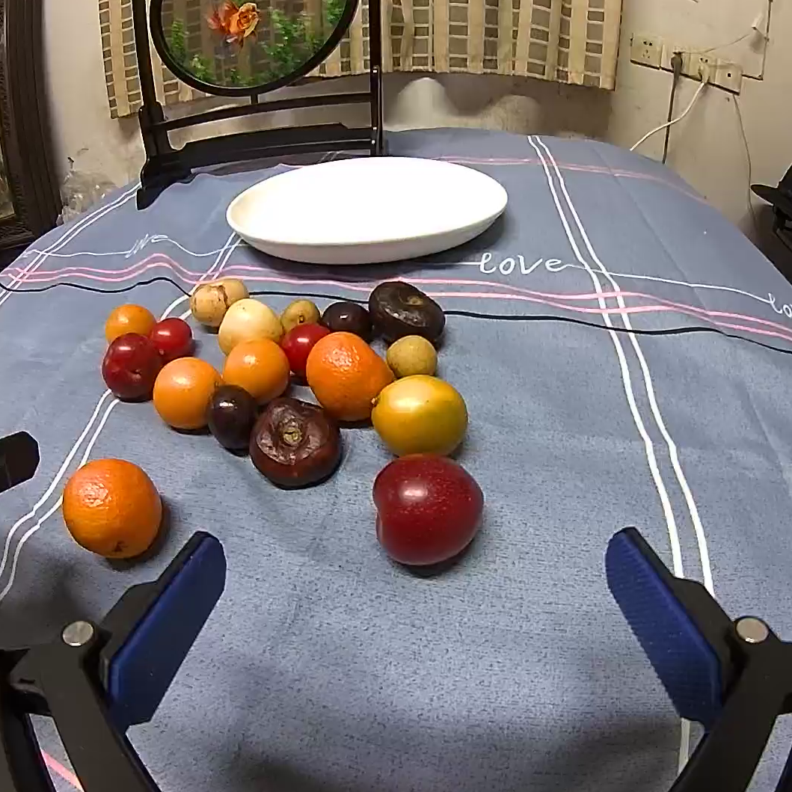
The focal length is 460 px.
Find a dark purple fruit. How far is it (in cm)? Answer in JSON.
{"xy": [295, 446], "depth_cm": 19.3}
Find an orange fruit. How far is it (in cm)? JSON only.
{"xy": [108, 500], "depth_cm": 14.6}
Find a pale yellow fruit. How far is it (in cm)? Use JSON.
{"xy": [250, 321], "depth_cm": 24.1}
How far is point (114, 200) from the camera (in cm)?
53.3
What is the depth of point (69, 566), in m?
0.155
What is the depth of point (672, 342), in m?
0.258
